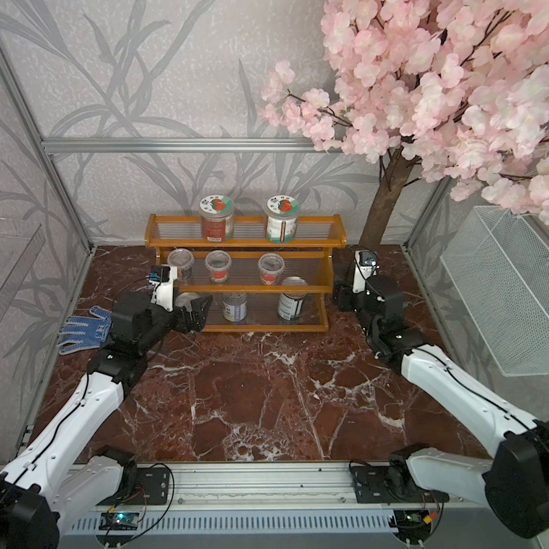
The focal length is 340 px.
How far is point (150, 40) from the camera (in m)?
0.788
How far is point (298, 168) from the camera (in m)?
1.049
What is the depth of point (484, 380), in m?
0.920
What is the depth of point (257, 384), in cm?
90.7
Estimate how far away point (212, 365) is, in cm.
94.1
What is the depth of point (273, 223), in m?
0.789
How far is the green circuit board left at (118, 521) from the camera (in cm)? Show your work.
Physical span ≈ 7.9 cm
Edges: (100, 521), (137, 521)
Span in the image = 137 − 100 = 37 px
Distance = focal length × physical span / span in the image = 340 × 7.9 / 37 = 72.6 cm
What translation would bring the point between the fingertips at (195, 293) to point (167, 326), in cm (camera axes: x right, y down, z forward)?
-4.5, 5.8, -10.2
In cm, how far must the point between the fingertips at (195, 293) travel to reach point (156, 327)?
14.6
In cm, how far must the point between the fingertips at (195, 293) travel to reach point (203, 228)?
15.9
